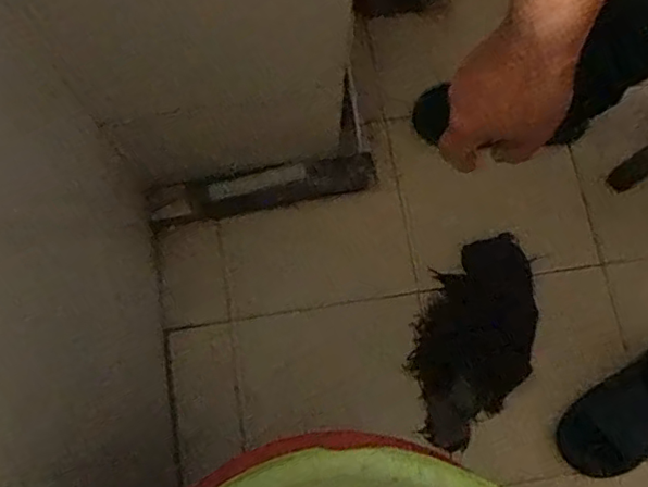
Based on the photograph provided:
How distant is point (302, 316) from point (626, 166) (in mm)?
572

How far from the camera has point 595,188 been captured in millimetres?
1067

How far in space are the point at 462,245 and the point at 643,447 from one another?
0.41 metres

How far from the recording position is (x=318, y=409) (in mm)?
977

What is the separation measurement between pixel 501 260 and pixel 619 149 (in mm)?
276

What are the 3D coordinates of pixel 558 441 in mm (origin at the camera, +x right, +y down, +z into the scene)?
(361, 305, 970)

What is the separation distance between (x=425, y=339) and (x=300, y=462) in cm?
58.7

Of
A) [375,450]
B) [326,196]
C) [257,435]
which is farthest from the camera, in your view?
[326,196]

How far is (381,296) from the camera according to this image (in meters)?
1.03

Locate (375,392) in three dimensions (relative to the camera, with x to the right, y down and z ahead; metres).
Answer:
(0.081, 0.233, 0.982)

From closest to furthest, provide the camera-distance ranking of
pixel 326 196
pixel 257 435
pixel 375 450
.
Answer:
pixel 375 450
pixel 257 435
pixel 326 196

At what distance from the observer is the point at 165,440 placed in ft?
3.10

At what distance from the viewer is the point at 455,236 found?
104.7cm

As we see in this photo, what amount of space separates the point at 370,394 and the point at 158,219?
0.43m

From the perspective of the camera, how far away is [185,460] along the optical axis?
939 millimetres

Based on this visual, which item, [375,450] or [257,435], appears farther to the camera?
[257,435]

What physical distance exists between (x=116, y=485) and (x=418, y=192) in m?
0.65

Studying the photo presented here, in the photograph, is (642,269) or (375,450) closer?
(375,450)

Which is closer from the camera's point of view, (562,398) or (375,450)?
(375,450)

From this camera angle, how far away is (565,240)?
1050 millimetres

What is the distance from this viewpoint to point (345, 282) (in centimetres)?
104.0

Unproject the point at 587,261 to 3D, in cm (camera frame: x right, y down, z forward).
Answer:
(43.9, 3.0, 104.9)

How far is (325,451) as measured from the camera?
0.45 metres
